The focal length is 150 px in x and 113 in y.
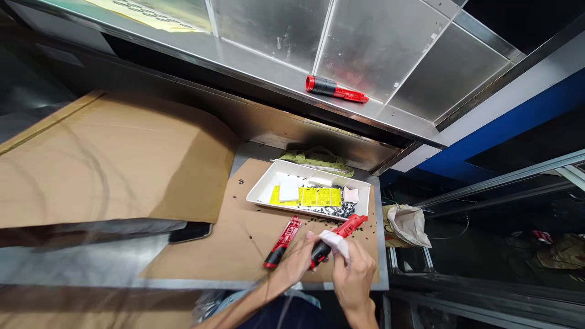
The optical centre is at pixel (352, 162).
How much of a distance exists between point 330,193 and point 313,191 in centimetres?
6.6

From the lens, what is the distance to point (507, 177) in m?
0.63

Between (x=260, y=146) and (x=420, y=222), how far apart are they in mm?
1087

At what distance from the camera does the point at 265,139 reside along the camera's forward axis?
62.6 centimetres

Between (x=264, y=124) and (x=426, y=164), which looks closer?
(x=264, y=124)

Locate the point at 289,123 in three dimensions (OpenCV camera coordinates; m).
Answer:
(-0.229, -0.191, 0.544)

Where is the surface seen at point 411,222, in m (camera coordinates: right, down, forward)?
(0.419, 0.552, 1.057)

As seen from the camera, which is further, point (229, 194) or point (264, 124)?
point (264, 124)

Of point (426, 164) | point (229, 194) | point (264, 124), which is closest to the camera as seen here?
point (229, 194)

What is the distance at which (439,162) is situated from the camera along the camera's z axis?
728 millimetres

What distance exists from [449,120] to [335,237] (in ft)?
1.67

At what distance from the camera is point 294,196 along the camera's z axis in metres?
0.52

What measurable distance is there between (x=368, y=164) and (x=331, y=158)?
210mm

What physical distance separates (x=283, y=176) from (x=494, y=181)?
918mm

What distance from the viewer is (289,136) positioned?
616 millimetres

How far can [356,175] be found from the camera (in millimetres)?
759

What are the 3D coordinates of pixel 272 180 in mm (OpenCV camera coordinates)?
(-291, 84, 544)

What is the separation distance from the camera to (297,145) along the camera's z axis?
0.66 meters

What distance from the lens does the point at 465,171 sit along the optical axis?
0.81 metres

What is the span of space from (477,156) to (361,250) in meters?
0.78

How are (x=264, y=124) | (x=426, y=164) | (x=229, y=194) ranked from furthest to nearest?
(x=426, y=164)
(x=264, y=124)
(x=229, y=194)

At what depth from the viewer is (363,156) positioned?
2.333ft

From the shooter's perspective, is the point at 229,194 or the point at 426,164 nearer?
the point at 229,194
